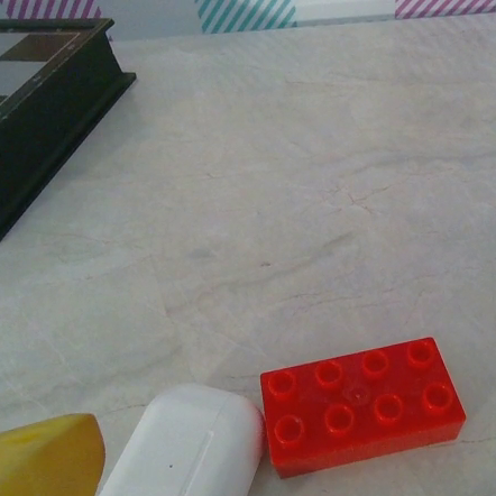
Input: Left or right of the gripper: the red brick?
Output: Right
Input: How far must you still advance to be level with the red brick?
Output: ~1.7 in
